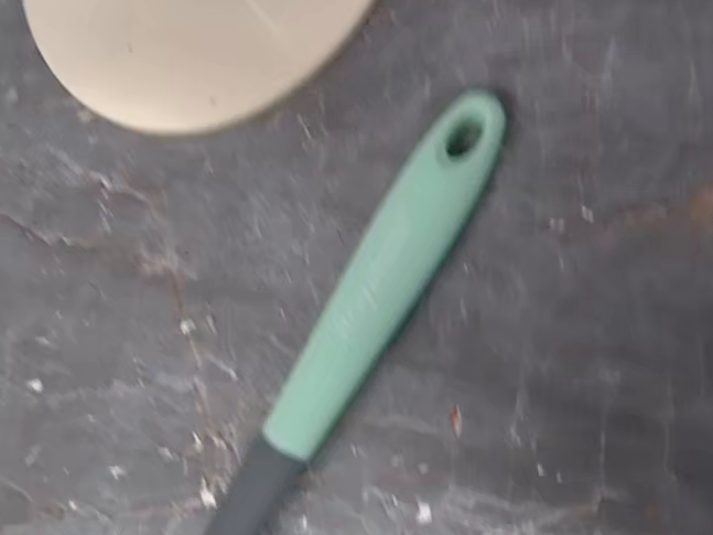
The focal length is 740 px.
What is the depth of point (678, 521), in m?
0.178
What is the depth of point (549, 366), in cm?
19.2
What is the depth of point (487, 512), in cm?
19.3
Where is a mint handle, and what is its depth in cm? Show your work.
Location: (435, 192)
Endpoints: (282, 451), (494, 95)
Size in the image = √((494 − 282)² + (451 − 95)²) = 414 px
True size ≈ 10.5 cm
Distance from the camera = focal length × true size ÷ size in the image = 740 × 10.5 ÷ 414 = 18.8 cm
